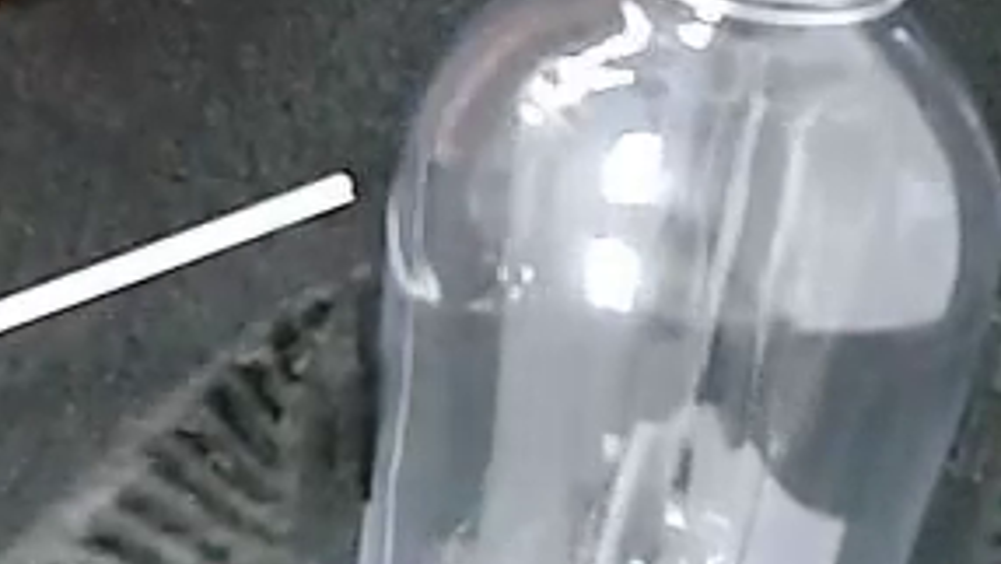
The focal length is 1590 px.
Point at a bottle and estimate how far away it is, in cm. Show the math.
Pixel: (701, 211)
Endpoints: (384, 328), (970, 376)
Apparent span = sqrt((970 - 384)**2 + (376 - 328)**2) = 588 px
Actual span ~ 4.4 cm
Distance = focal length * actual span / apparent span = 1590 * 4.4 / 588 = 11.9 cm
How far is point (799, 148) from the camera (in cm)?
11.4
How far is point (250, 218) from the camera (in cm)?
18.8
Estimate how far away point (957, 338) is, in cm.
11.8
